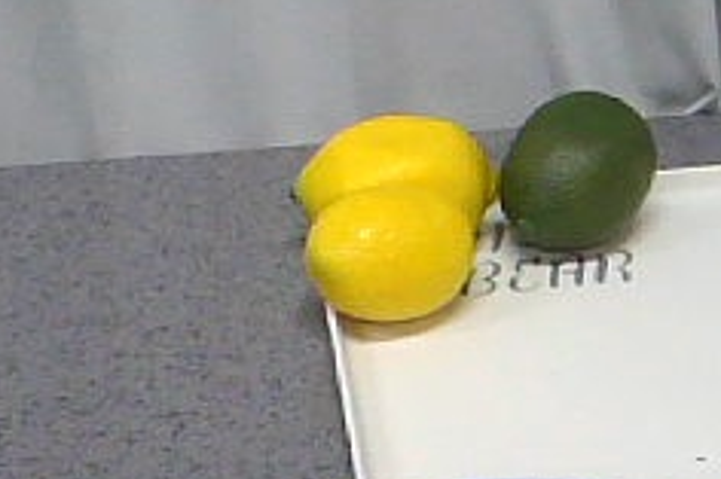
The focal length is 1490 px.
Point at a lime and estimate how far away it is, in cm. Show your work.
Position in the image: (581, 163)
Edge pixels: (541, 245), (615, 98)
Size in pixels = √((615 - 541)² + (245 - 98)²) = 165 px
Physical size ≈ 7.5 cm
Distance from the camera = focal length × physical size / size in pixels = 1490 × 7.5 / 165 = 67.7 cm
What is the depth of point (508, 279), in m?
0.67
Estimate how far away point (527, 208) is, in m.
0.66
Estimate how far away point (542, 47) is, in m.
0.81
